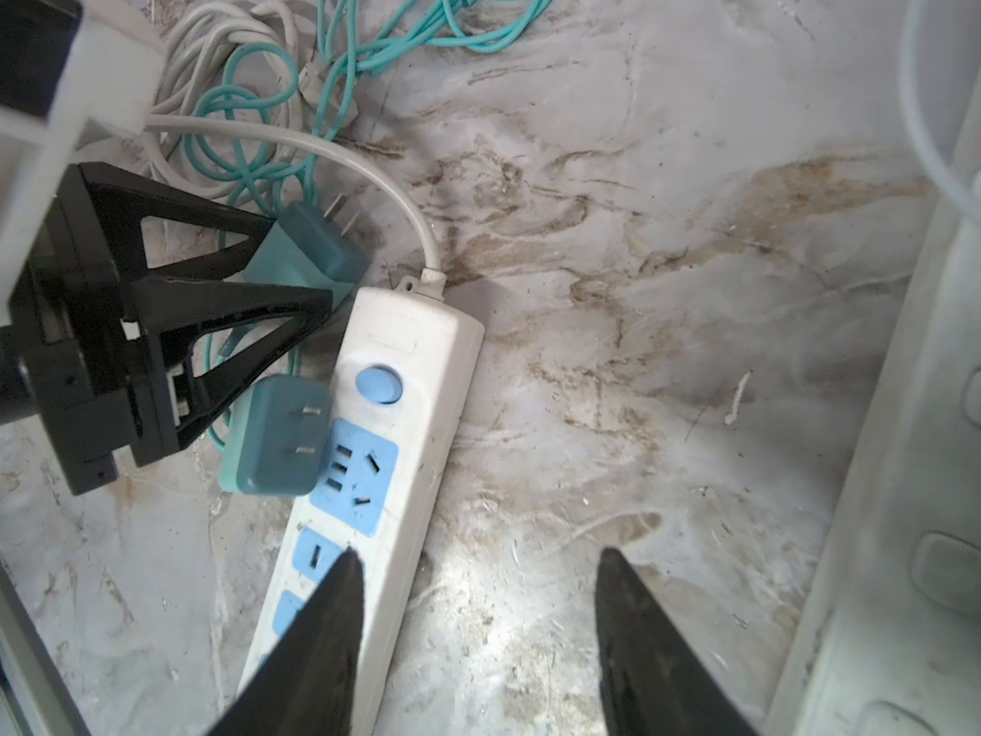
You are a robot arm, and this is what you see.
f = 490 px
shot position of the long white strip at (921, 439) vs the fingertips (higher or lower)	higher
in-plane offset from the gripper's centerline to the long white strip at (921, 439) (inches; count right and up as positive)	(+5, +0)
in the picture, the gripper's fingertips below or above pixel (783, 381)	below
